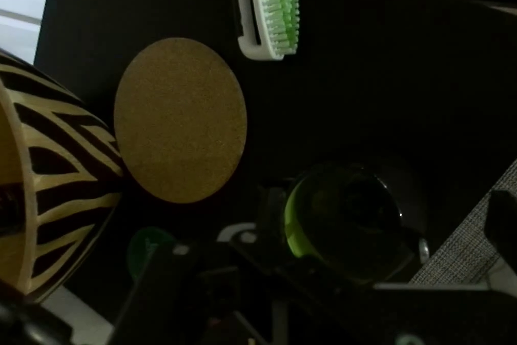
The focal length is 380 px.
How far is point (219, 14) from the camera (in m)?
0.396
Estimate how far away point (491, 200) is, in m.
0.157
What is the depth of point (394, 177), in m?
0.259
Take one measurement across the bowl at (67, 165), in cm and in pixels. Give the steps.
Actual span ~ 20.3 cm
Edge pixels: (54, 82), (54, 290)
Apparent span = 290 - 82 = 208 px
